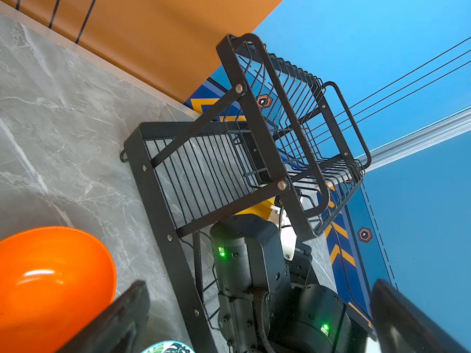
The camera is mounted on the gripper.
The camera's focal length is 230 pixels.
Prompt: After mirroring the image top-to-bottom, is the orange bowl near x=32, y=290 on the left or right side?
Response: left

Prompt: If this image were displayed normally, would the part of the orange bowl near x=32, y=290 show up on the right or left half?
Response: left

